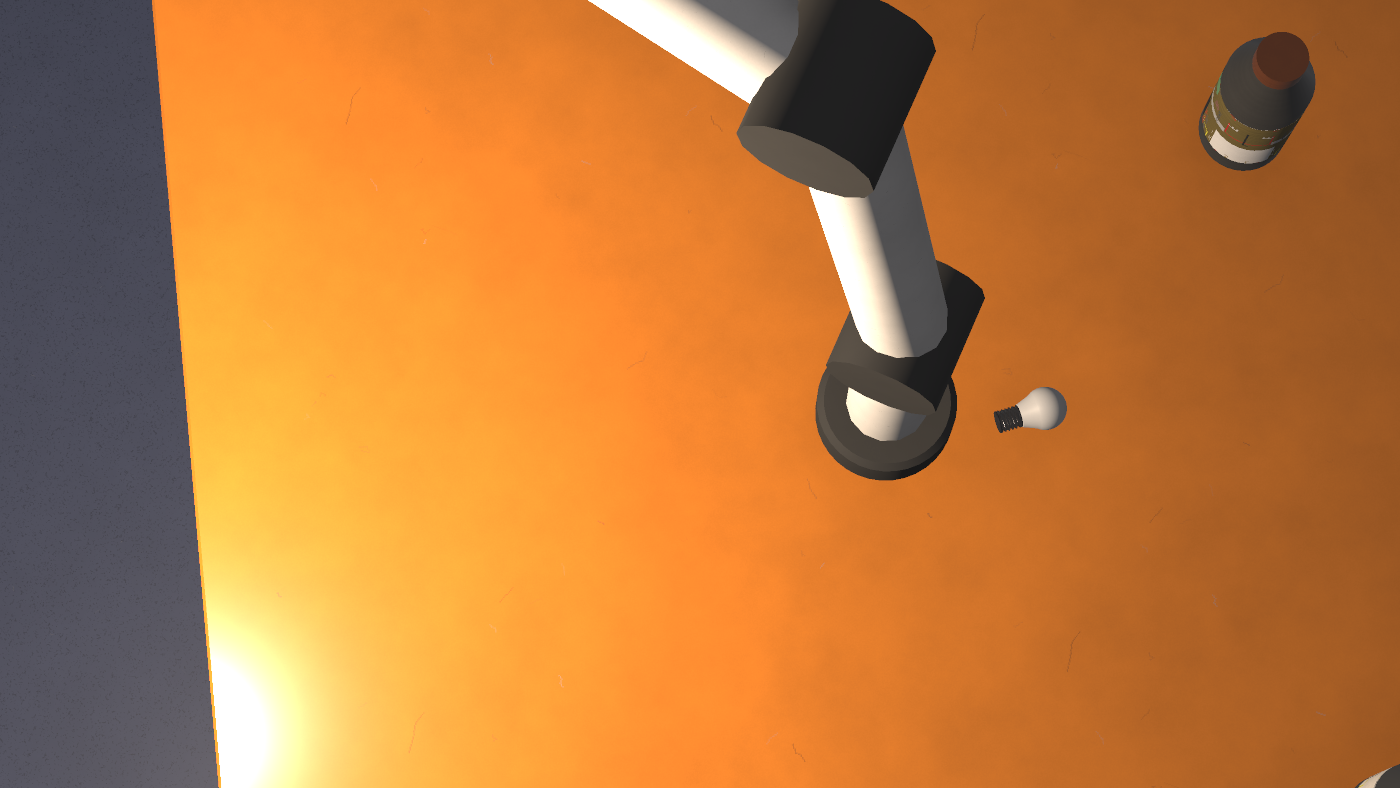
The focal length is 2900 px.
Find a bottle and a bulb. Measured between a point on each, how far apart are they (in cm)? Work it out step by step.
Bottle: pixel (1257, 101), depth ≈ 166.4 cm
Bulb: pixel (1034, 411), depth ≈ 170.5 cm
Difference across the image ≈ 21.7 cm
Depth difference = 170.5 - 166.4 = 4.1 cm
Straight-line distance = √(difference across the image² + depth difference²) = √(21.7² + 4.1²) = 22.1 cm
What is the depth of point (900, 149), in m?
1.266
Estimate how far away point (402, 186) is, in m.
1.762
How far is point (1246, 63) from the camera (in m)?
1.663
